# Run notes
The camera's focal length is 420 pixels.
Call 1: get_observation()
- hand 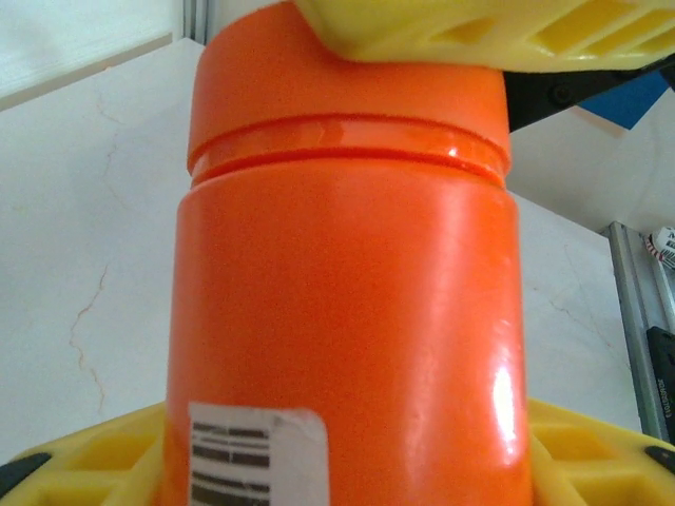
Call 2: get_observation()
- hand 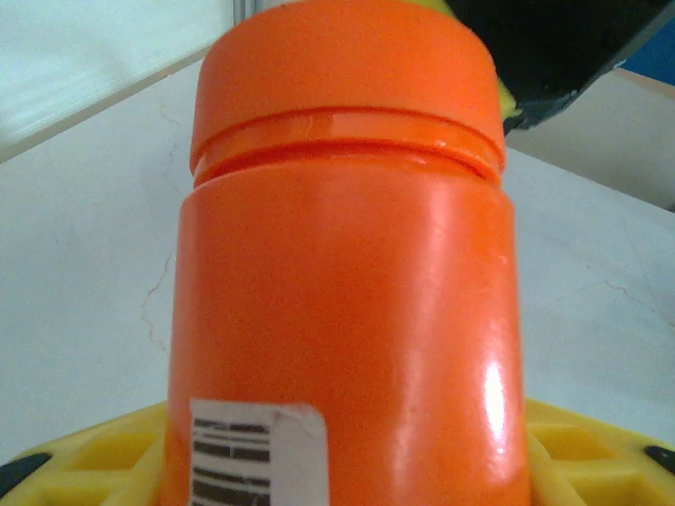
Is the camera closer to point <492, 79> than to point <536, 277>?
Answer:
yes
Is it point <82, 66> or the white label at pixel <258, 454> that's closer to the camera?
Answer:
white label at pixel <258, 454>
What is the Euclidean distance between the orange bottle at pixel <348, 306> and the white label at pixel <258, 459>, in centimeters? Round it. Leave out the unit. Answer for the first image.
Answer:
2
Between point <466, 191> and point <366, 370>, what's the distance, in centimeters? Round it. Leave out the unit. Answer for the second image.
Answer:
3
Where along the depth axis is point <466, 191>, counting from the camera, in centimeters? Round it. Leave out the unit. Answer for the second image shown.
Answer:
5
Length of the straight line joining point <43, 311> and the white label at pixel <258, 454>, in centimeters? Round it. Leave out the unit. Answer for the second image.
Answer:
36
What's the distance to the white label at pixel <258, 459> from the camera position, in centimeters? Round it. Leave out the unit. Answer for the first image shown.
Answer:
5
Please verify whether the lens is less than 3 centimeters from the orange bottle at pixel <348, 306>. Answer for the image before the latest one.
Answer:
no
